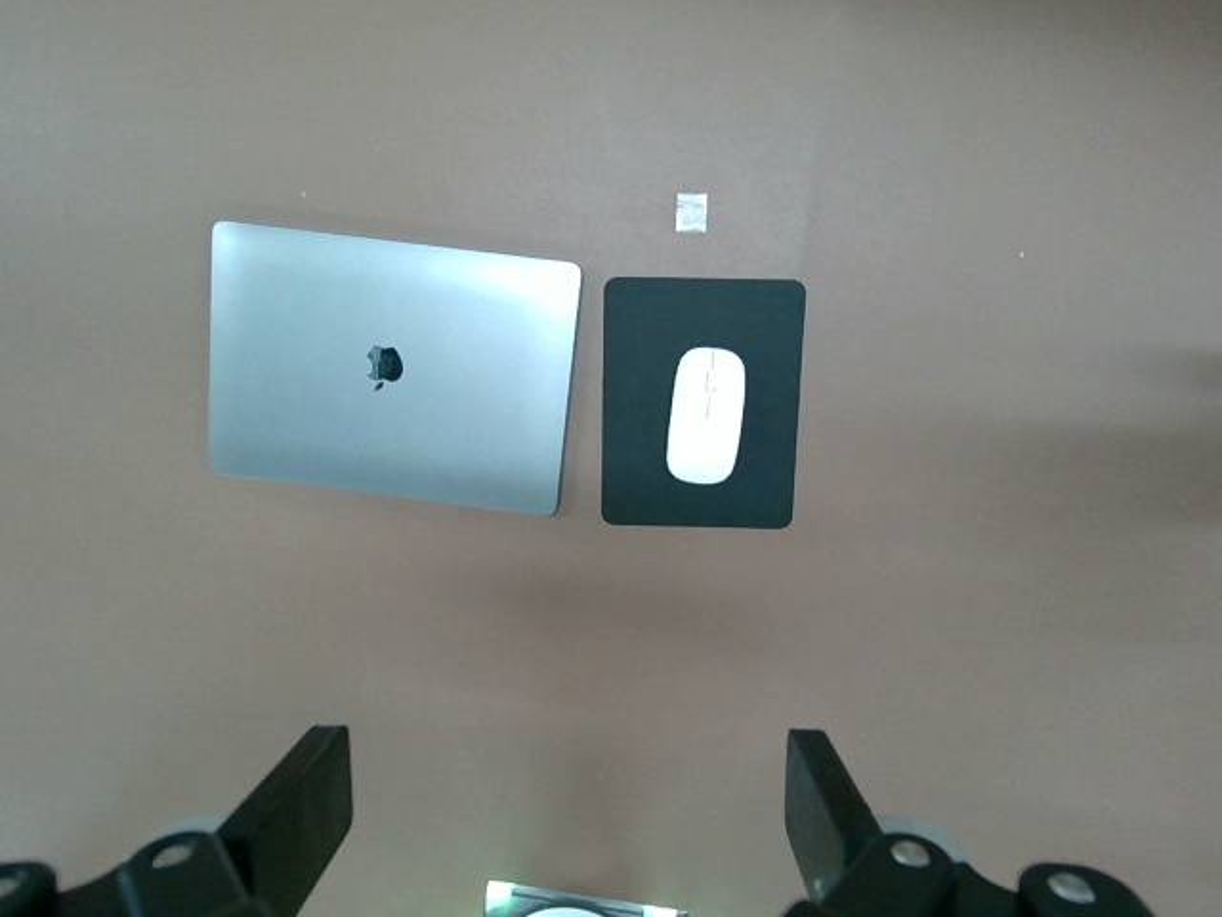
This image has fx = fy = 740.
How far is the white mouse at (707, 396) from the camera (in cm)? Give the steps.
Real size ≈ 11.5 cm
Opposite edges: (699, 484), (713, 347)
Size in pixels = √((713 − 699)² + (484 − 347)²) = 138 px
Depth = focal length × real size ÷ size in pixels = 740 × 11.5 ÷ 138 = 61.7 cm
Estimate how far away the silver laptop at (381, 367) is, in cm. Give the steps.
Real size ≈ 30.2 cm
Opposite edges: (210, 347), (567, 390)
Size in pixels = √((567 − 210)² + (390 − 347)²) = 360 px
Depth = focal length × real size ÷ size in pixels = 740 × 30.2 ÷ 360 = 62.1 cm
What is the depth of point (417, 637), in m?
0.67
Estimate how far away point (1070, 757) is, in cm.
66.7
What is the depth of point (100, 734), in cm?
70.3
